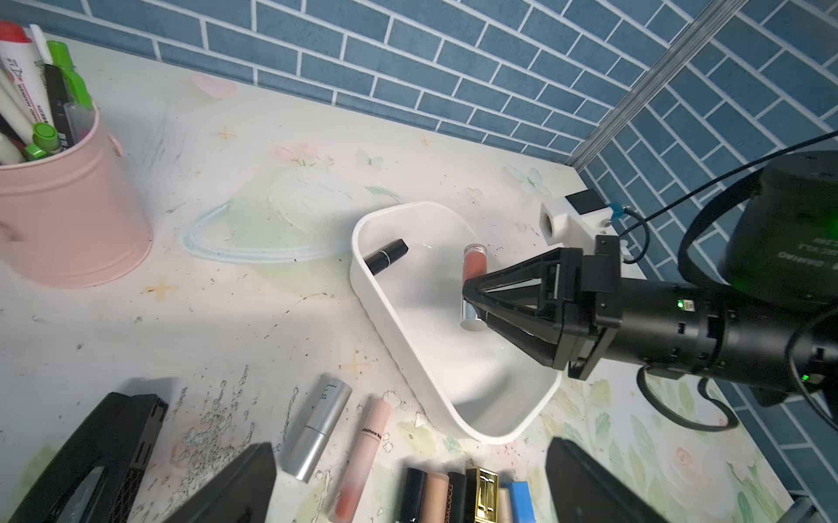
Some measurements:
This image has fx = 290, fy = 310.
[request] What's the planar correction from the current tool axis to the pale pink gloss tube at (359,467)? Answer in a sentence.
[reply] Aiming the tool tip at the pale pink gloss tube at (359,467) without moving forward requires 4.2 centimetres left and 15.6 centimetres down.
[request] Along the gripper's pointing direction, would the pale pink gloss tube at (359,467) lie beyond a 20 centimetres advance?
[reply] No.
